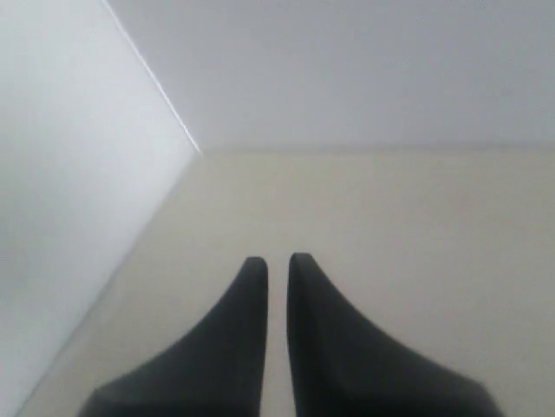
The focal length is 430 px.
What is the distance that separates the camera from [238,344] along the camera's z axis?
70 millimetres

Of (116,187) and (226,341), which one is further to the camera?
(116,187)

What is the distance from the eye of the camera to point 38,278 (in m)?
0.445

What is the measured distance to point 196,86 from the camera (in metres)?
0.539

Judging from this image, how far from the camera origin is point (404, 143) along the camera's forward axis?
48.1cm

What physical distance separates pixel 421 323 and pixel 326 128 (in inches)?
9.74

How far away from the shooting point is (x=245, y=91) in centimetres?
51.2

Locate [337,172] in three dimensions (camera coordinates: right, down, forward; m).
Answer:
(0.074, -0.020, 0.506)

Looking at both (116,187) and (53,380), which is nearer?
(53,380)

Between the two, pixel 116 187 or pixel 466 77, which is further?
pixel 116 187

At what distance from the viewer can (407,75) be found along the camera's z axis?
1.355 feet

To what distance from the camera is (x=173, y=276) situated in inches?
18.77

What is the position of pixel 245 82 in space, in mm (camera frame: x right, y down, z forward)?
(-35, -124, 500)

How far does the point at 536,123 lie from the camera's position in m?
0.402

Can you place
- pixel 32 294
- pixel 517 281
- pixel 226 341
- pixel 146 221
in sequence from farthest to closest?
pixel 146 221
pixel 32 294
pixel 517 281
pixel 226 341

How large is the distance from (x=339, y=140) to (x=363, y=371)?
18.35 inches

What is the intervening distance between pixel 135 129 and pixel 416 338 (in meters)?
0.414

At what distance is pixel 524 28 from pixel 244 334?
366mm

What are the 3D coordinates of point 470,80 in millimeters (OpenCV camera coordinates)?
(177, -99, 392)

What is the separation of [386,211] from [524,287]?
0.140m

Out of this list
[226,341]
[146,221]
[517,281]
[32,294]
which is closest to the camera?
[226,341]

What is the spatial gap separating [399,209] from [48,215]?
0.367 meters

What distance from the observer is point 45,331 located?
0.452 metres
